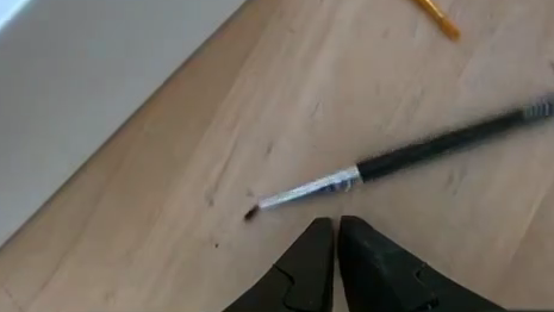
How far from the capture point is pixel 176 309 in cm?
10.9

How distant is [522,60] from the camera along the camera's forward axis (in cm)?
9.8

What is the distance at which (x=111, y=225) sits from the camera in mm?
116

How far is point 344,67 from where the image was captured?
107mm

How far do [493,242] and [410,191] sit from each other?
0.080ft

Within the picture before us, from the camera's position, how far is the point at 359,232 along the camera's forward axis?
9.1 centimetres

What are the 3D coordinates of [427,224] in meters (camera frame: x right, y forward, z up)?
(0.039, 0.097, -0.018)

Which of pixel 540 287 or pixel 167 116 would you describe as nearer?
pixel 540 287

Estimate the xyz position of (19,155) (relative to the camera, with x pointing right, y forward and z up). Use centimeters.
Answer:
(-6.7, 10.4, 0.0)

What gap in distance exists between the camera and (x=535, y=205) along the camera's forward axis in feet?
0.304

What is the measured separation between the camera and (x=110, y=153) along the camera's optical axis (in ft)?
0.388

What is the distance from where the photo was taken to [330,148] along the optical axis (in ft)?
0.339

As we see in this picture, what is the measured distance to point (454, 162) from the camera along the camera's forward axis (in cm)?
9.8

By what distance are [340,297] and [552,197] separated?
0.059 meters

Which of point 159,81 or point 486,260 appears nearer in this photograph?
point 486,260

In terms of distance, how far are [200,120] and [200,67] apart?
1.6 centimetres

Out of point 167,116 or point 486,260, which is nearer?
point 486,260

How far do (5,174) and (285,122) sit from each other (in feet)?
0.247

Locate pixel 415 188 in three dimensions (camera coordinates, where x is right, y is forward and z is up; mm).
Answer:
(36, 99, -9)

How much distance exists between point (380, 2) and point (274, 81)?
1.45 inches
